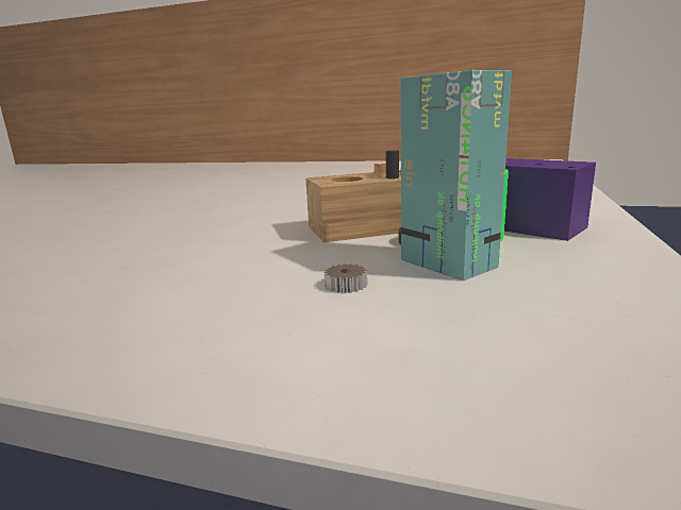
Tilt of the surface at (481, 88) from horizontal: 90°
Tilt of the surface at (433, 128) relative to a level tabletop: 90°
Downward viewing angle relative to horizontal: 18°
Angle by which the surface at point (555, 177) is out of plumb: 0°
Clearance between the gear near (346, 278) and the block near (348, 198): 10.6cm
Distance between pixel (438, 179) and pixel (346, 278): 10.5cm
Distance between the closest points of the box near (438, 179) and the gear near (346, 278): 5.6cm
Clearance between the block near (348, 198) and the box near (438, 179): 6.8cm
